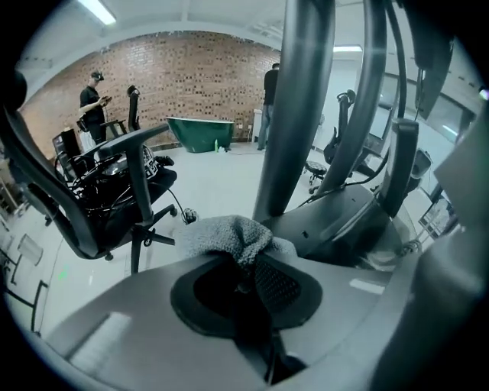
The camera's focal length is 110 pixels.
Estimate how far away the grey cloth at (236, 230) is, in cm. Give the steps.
Actual size ≈ 4.0 cm
Edge pixels: (233, 258), (239, 215)
Size in pixels = sqrt((239 - 233)^2 + (258 - 215)^2) = 43 px
Distance = focal length * actual size / size in pixels = 110 * 4.0 / 43 = 10.2 cm
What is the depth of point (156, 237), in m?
0.555
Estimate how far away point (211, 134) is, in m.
1.899
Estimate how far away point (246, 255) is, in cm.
9.6
